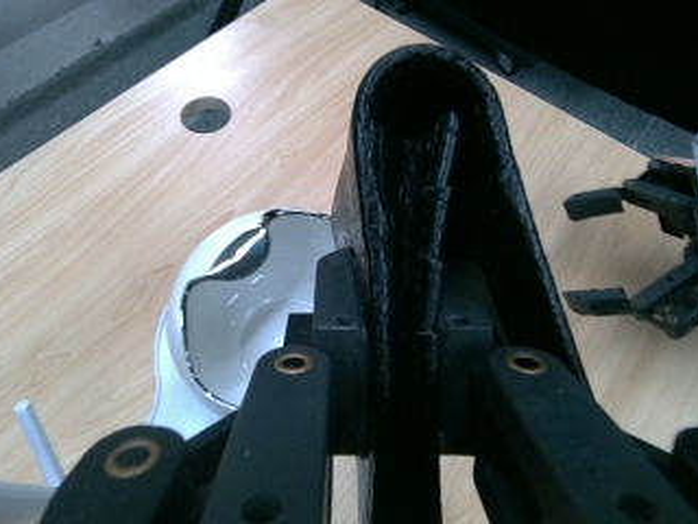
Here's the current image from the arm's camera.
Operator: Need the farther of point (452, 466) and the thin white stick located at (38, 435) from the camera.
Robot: Point (452, 466), by depth.
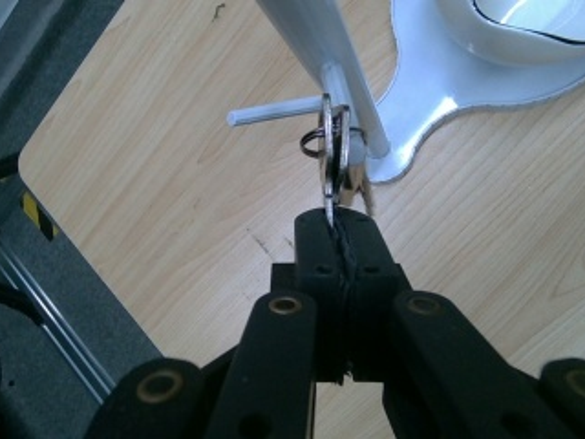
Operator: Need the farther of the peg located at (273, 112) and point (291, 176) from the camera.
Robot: Point (291, 176), by depth.
